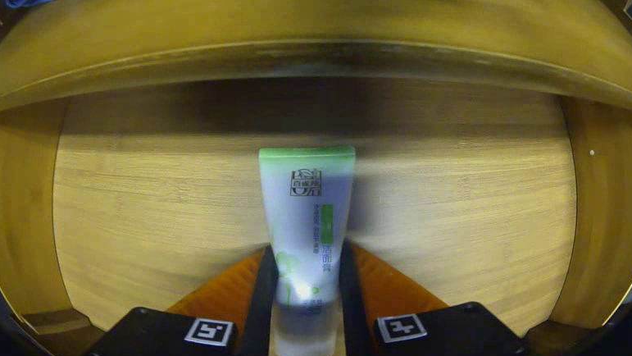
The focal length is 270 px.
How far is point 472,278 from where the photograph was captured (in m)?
0.158

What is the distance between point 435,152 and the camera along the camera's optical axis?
16.0cm

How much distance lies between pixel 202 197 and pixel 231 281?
7.4cm

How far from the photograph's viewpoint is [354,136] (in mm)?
161

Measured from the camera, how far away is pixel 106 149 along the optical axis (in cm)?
16.6

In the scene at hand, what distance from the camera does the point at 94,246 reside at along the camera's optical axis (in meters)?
0.168

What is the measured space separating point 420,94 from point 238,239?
15.9cm

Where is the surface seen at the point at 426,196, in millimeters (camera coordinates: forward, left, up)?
(161, -70, -15)

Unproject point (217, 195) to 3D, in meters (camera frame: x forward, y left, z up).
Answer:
(0.164, 0.062, -0.014)

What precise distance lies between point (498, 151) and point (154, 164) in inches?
9.60

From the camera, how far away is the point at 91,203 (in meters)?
0.169

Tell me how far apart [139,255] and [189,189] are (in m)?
0.079

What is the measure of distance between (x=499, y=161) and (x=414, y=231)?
0.085m

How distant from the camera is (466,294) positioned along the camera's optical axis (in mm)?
158

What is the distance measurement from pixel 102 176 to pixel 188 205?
90 mm

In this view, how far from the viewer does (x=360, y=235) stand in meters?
0.161

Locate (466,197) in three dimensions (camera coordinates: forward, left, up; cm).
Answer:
(16.0, -10.1, -1.8)

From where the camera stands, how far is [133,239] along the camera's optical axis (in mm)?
166
